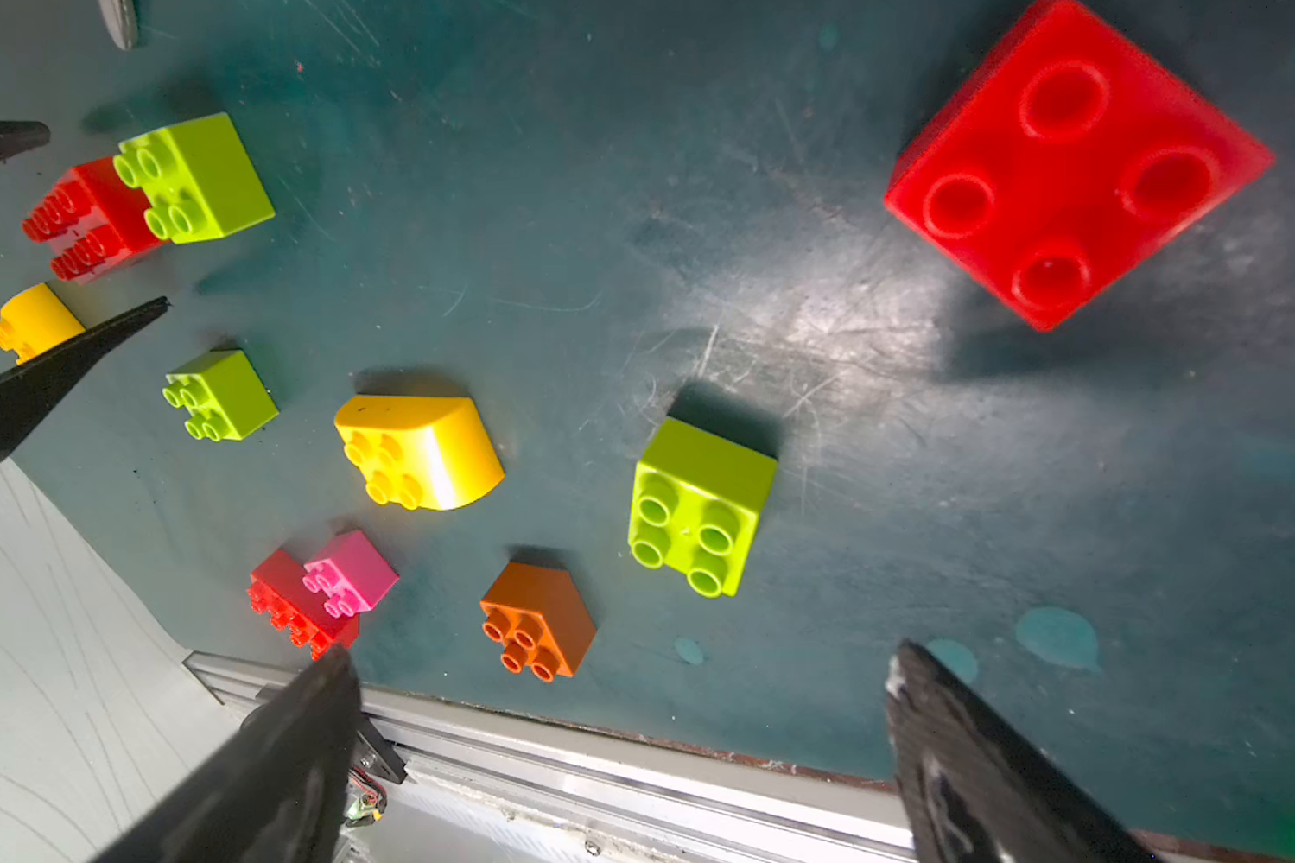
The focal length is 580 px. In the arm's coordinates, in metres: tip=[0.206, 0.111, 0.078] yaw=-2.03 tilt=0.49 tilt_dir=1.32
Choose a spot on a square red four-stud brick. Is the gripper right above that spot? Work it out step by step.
Square red four-stud brick: pixel (1076, 159)
Going straight down, the gripper lands at: (735, 444)
Error right in the picture ≈ 0.042 m
Error up in the picture ≈ 0.073 m
Picture right, in the arm's axes = (cos(yaw), sin(yaw)) = (cos(-2.03), sin(-2.03)) = (-0.443, -0.896)
Picture up, in the arm's axes = (-sin(yaw), cos(yaw)) = (0.896, -0.443)
Move = error right × picture right + error up × picture up = 0.042 × (-0.443, -0.896) + 0.073 × (0.896, -0.443) = (0.047, -0.070) m
Target = tip + move = (0.206, 0.111) + (0.047, -0.070) = (0.253, 0.041) m
Distance to move = √(0.047² + (-0.070)²) = 0.084 m
Lined up (within 0.02 m)? 0.084 ≥ 0.02, so no
